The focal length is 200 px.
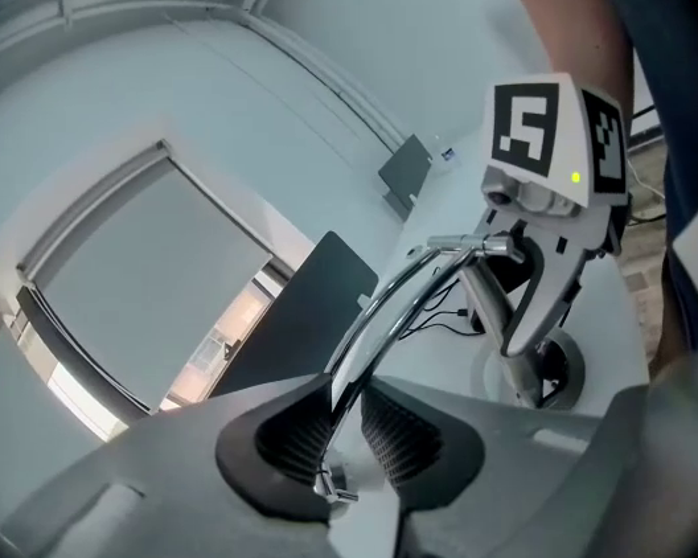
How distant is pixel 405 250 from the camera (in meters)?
0.76

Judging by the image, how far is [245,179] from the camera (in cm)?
57.2

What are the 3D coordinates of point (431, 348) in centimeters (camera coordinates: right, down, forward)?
(16.6, 14.0, 37.2)

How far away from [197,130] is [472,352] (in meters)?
1.01

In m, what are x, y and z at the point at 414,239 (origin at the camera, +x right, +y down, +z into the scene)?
(0.259, -0.155, 0.761)

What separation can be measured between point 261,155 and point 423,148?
1174 mm

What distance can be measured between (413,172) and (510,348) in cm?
116.1

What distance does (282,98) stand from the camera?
0.77m

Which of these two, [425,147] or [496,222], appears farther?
[425,147]

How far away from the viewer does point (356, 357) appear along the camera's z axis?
53.6 centimetres

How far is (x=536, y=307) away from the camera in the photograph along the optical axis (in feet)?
0.35

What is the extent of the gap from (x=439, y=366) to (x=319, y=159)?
2.900 ft

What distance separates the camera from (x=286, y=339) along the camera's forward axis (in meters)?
0.46

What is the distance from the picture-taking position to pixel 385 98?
1.13m

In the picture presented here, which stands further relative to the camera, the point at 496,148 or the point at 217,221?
the point at 217,221

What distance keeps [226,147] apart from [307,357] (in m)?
0.73

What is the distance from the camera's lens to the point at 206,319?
0.59 meters

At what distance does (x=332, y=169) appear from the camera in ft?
2.71

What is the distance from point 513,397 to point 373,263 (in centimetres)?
66.4

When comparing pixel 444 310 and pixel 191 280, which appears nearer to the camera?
pixel 444 310

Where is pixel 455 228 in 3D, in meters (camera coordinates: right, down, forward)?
(0.344, -0.165, 0.590)

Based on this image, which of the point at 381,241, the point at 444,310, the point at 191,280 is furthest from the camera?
the point at 381,241

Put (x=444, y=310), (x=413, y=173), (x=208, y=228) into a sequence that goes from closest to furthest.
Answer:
(x=444, y=310) < (x=208, y=228) < (x=413, y=173)
